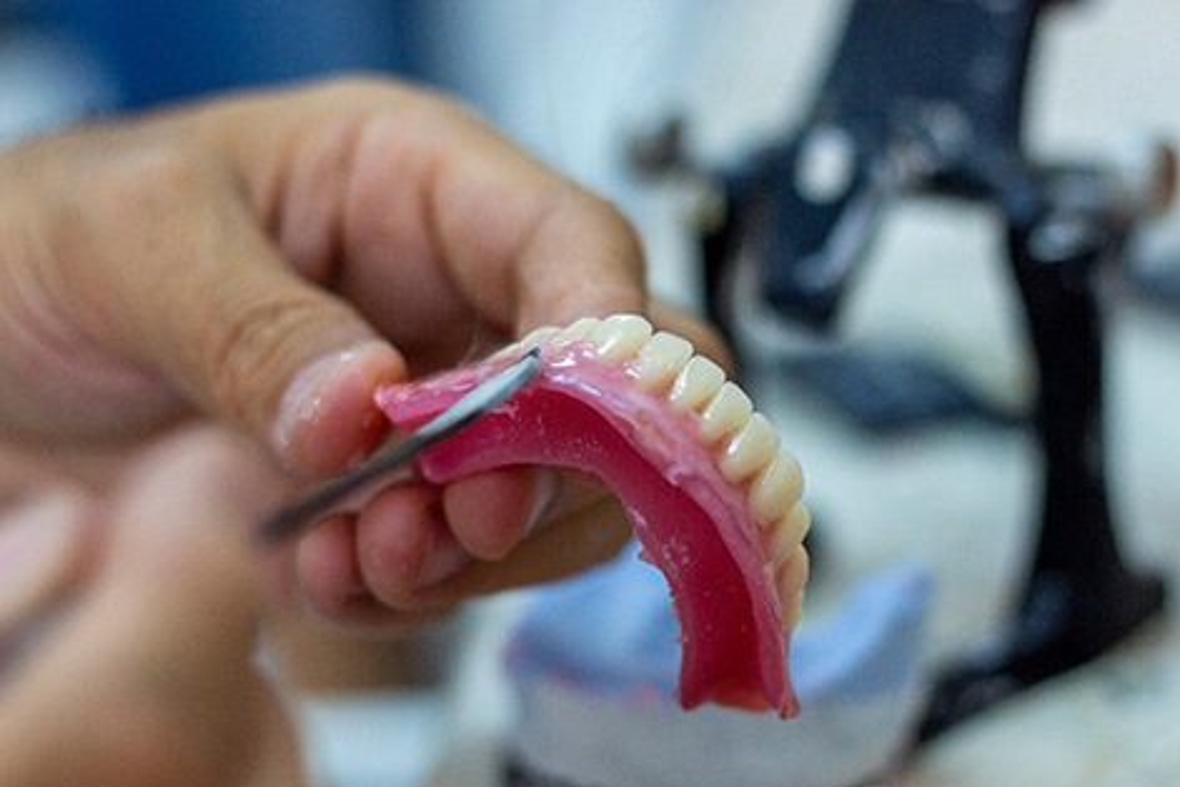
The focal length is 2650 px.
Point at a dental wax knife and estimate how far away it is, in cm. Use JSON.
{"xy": [402, 449], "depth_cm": 35.4}
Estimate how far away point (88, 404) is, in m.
0.489
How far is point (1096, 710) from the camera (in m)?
0.511
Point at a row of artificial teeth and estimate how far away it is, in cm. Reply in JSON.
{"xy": [715, 429], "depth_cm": 33.7}
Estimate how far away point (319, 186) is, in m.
0.457
